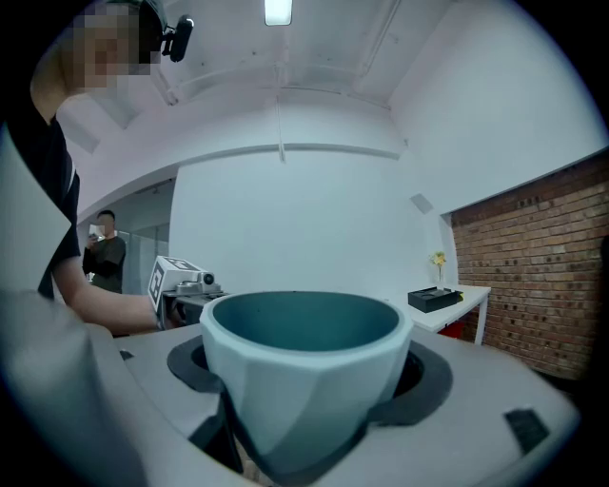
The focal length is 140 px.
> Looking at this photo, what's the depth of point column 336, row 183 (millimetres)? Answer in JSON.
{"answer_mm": 1132}
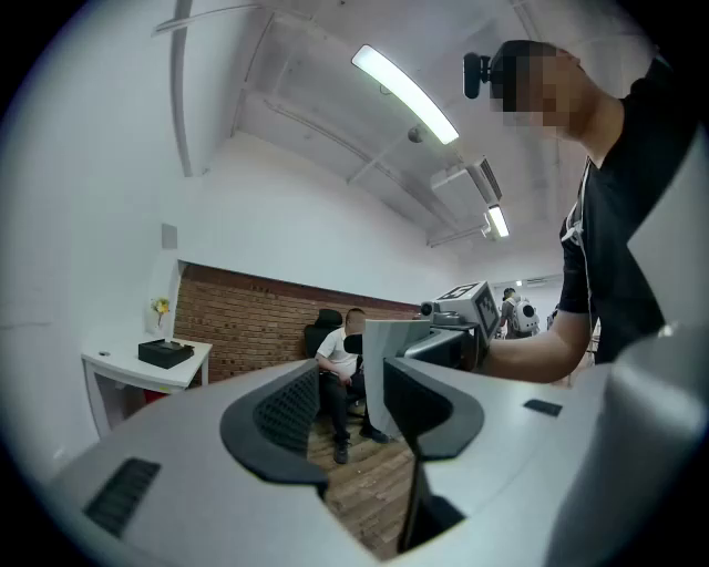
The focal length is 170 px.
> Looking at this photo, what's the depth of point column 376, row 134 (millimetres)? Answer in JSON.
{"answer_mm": 1665}
